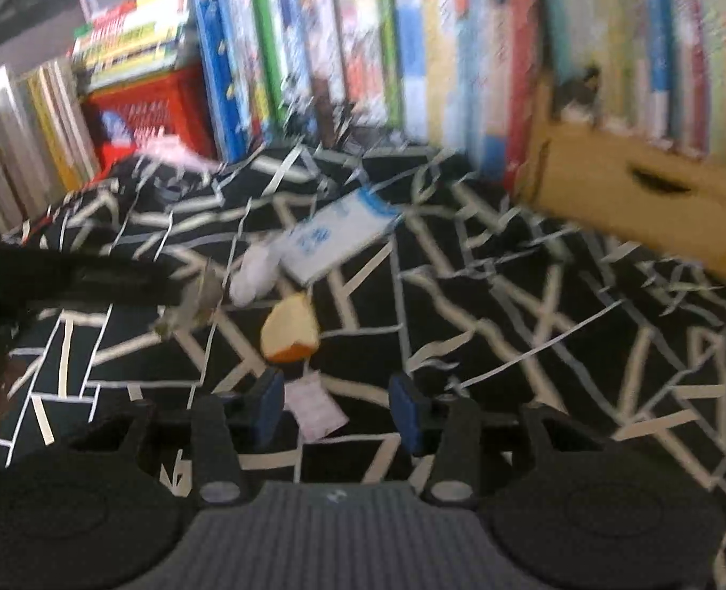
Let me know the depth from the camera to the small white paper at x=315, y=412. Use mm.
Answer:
232 mm
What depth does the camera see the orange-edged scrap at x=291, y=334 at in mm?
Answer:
272 mm
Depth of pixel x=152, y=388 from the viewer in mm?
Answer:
255 mm
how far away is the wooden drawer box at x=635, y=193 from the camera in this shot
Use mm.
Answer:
296 mm
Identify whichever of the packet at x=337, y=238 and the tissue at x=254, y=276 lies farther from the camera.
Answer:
The packet
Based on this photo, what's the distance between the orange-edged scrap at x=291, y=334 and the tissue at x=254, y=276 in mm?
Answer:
63 mm
